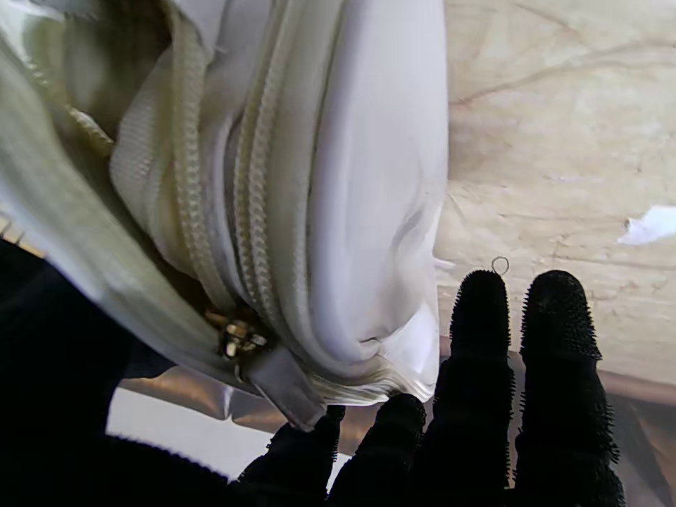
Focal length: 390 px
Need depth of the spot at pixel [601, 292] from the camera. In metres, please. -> 0.315 m
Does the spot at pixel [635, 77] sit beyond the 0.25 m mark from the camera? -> nope
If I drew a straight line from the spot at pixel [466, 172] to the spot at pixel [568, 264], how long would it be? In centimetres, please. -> 13.4 cm
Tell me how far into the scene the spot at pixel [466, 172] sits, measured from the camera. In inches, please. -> 8.7 in
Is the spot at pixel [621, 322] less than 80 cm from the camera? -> yep
